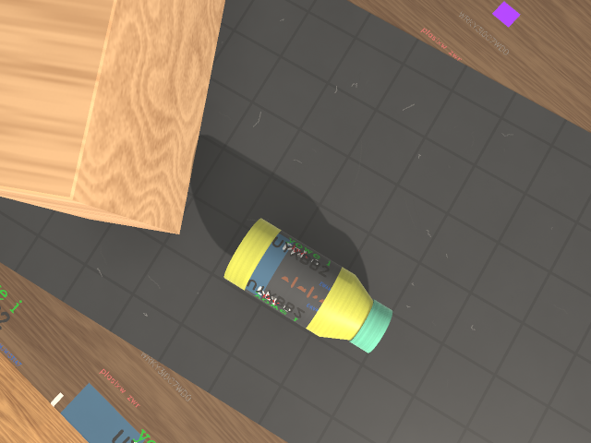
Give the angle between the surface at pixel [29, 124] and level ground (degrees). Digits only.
0
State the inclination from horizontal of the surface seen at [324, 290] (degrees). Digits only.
11
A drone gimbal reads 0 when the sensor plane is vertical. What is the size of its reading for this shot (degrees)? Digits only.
84
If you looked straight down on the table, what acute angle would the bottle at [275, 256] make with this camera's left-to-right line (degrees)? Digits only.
31
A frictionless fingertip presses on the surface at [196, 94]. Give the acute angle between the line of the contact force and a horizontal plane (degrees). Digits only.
0
